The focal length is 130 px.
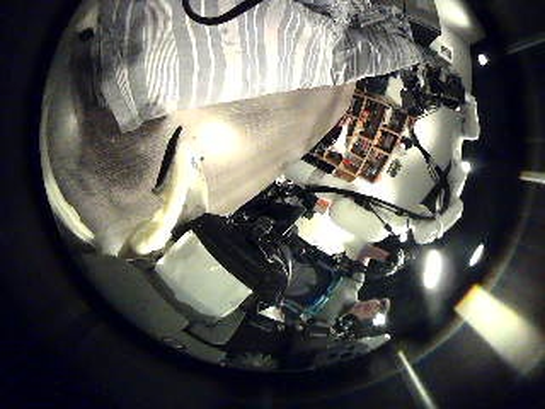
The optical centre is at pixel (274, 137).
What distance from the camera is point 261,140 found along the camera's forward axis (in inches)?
8.12

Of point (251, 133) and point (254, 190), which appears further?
point (254, 190)

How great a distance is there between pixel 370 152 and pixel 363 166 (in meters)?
0.310

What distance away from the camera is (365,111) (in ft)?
6.100

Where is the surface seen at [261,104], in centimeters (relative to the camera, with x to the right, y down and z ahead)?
(-1.8, -4.6, 17.6)

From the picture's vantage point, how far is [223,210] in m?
0.200

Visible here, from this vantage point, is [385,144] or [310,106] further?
[385,144]

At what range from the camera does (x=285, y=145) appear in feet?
0.908

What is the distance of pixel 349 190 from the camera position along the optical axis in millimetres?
380

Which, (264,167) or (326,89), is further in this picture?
(326,89)

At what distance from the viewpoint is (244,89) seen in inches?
4.61

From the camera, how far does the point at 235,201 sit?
21.8 centimetres

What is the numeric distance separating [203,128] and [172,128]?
0.105ft

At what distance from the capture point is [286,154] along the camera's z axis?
29.9cm

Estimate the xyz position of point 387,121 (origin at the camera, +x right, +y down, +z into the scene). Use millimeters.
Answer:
(1801, -257, 1621)

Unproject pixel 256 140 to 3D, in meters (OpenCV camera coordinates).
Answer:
(-0.028, 0.004, 0.197)

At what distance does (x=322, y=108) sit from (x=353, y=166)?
8.753 ft

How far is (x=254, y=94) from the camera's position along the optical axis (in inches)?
5.05

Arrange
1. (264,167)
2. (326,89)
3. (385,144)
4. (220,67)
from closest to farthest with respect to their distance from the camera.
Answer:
(220,67) → (264,167) → (326,89) → (385,144)

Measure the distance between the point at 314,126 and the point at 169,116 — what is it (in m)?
0.349

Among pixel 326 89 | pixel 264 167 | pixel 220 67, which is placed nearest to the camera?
pixel 220 67

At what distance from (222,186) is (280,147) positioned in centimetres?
13.5

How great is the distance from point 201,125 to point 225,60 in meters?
0.069
